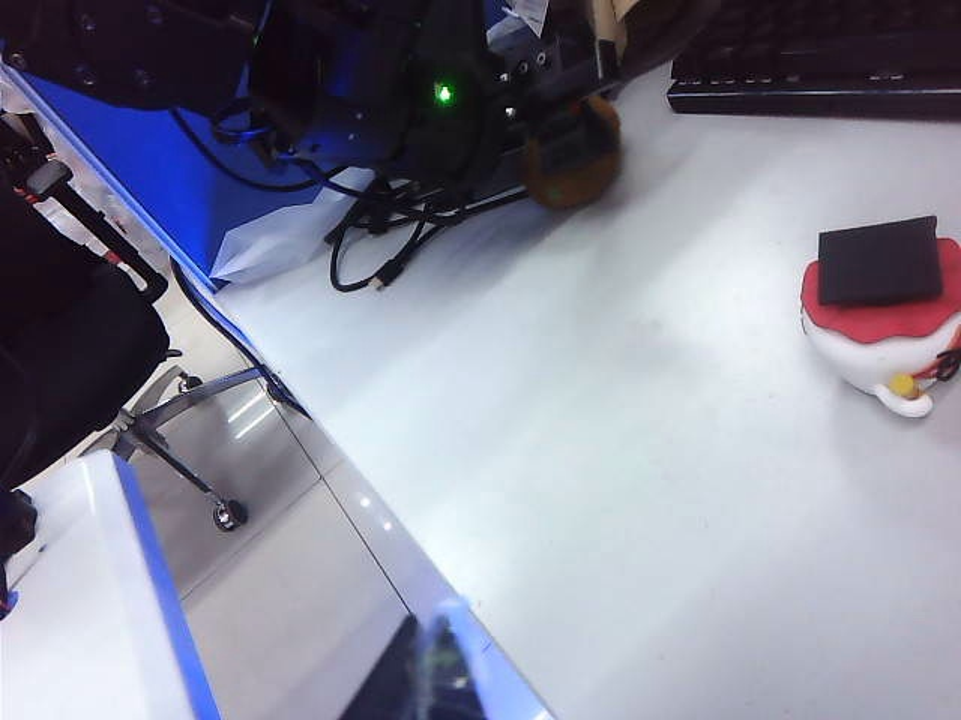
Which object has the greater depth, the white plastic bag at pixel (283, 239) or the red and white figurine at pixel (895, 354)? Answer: The white plastic bag
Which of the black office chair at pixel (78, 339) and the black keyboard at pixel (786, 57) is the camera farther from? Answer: The black office chair
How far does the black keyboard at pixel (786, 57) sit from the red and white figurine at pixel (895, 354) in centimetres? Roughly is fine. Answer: 22 cm
